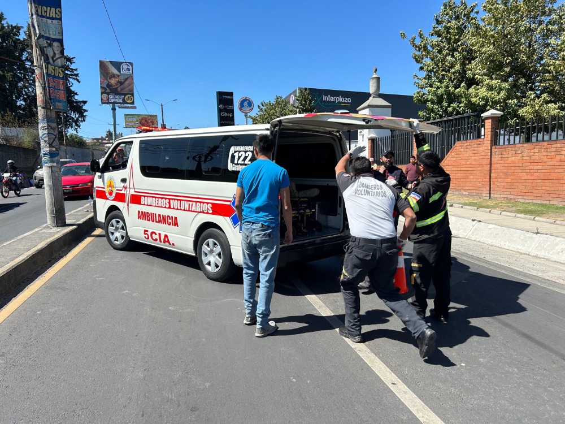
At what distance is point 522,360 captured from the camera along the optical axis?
3371 mm

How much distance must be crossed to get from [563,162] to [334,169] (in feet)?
25.5

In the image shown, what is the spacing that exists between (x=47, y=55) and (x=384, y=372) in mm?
9032

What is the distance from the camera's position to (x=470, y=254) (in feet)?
24.2

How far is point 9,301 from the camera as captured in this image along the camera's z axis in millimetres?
4828

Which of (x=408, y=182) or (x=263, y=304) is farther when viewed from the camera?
(x=408, y=182)

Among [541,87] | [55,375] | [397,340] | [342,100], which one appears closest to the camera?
[55,375]

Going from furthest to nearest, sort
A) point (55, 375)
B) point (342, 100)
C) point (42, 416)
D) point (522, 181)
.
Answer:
point (342, 100), point (522, 181), point (55, 375), point (42, 416)

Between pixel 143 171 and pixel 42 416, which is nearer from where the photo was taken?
pixel 42 416

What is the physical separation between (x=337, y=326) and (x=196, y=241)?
253cm

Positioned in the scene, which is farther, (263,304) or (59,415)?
(263,304)

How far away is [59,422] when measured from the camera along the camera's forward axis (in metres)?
2.58

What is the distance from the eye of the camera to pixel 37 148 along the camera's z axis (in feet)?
125

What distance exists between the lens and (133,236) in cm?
686

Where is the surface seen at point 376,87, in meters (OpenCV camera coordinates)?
(4.95, -6.60, 20.81)

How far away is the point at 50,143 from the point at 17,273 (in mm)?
4146

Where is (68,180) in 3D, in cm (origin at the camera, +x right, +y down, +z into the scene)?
(-914, -136, 1678)

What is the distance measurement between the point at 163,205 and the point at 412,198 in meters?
3.86

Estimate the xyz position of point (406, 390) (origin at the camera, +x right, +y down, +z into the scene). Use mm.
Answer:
(922, 1326, 2922)

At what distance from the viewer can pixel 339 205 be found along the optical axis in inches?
237

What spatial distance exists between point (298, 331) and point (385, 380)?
1.10m

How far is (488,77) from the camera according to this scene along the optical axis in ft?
47.6

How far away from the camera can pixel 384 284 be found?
3.53 m
